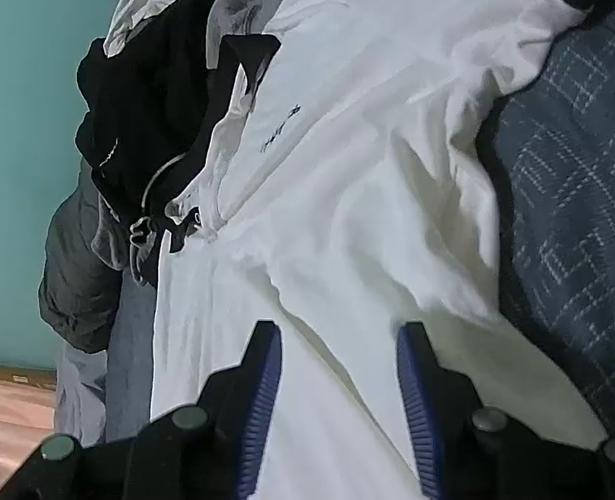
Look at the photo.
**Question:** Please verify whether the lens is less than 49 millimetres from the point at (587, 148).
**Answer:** No.

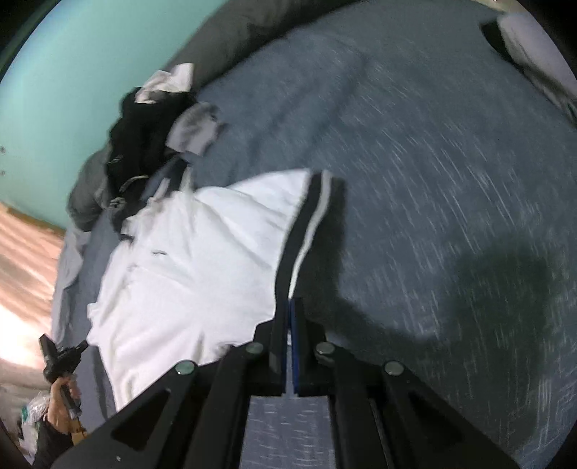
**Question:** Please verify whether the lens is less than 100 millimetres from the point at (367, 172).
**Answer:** No.

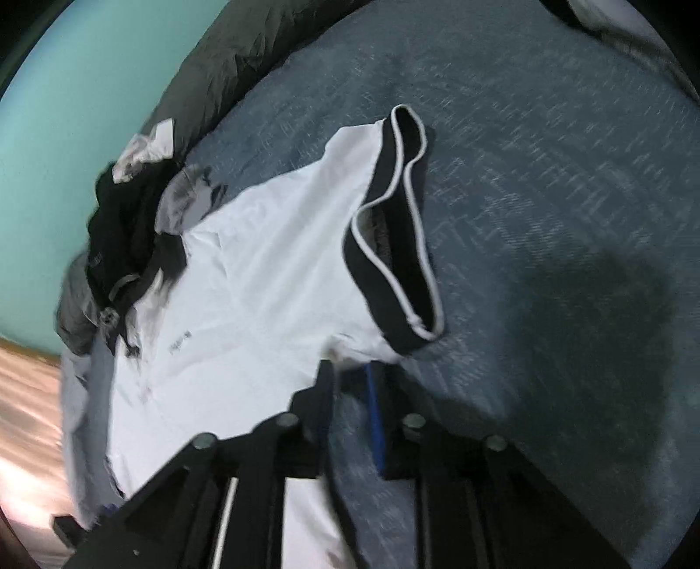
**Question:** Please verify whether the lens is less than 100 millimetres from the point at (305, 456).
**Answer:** Yes.

